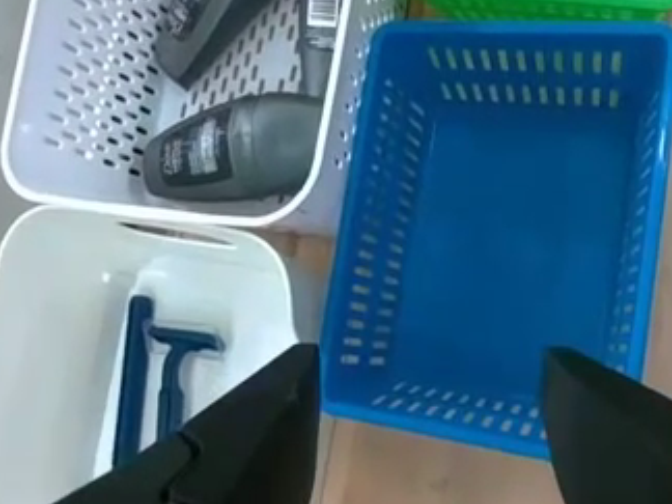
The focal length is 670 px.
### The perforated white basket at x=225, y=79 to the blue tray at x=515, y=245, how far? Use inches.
7 in

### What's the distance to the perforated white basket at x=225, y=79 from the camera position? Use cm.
34 cm

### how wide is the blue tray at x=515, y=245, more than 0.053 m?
yes

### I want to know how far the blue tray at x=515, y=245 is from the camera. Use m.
0.29 m

